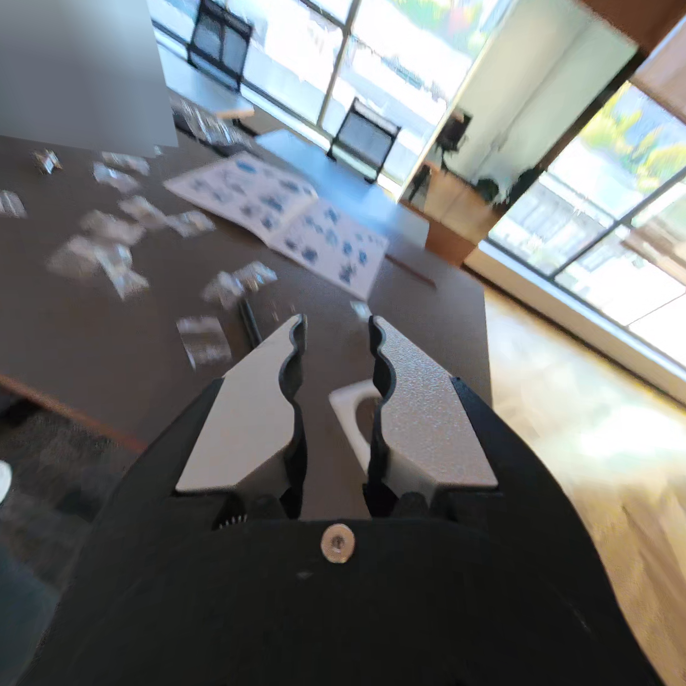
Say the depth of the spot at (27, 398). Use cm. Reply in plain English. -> Depth: 107.4 centimeters.
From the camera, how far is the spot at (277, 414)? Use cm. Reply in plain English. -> Approximately 8.0 centimeters.
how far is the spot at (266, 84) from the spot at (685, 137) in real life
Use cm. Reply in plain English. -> ~404.7 centimeters
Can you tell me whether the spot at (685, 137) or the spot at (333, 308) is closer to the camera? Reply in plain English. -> That would be the spot at (333, 308).
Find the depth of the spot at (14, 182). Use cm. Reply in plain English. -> Looks like 38.4 centimeters.
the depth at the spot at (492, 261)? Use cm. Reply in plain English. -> It's roughly 338.5 centimeters from the lens.
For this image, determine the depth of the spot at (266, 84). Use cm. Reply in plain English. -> Roughly 319.9 centimeters.
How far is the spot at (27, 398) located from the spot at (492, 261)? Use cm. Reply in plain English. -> It's about 391.5 centimeters.
